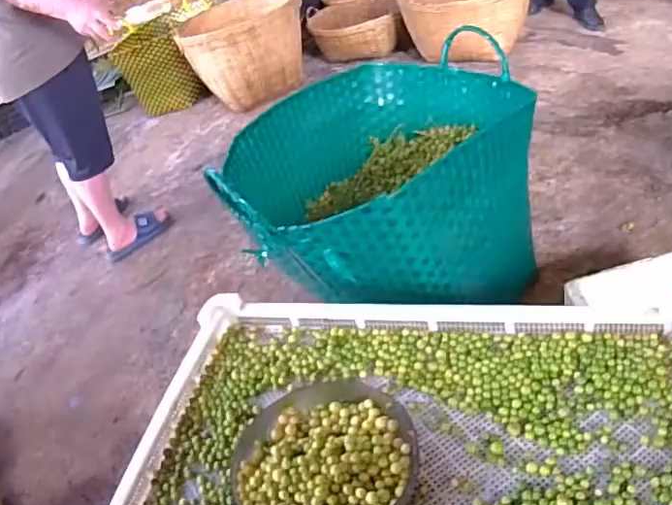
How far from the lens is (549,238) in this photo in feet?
4.88

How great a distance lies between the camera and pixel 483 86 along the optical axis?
4.754 ft

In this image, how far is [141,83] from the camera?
9.854ft

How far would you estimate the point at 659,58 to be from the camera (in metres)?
2.17

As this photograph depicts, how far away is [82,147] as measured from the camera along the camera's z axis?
1.70m

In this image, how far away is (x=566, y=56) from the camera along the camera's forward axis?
2.27 metres

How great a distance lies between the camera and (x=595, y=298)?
1056mm

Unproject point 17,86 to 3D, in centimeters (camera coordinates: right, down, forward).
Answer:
(-94.2, -49.2, 151.8)

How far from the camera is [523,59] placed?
2366 mm

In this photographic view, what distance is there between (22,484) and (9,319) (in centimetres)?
81.0

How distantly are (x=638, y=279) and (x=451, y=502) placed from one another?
25.98 inches

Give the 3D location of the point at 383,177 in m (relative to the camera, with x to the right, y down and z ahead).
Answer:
(0.118, -0.188, 1.486)

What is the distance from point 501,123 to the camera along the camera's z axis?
1.08 meters

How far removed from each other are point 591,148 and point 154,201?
5.084 feet

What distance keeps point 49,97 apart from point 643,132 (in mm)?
1897

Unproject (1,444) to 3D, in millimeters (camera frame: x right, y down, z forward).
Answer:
(-989, 526, 1464)
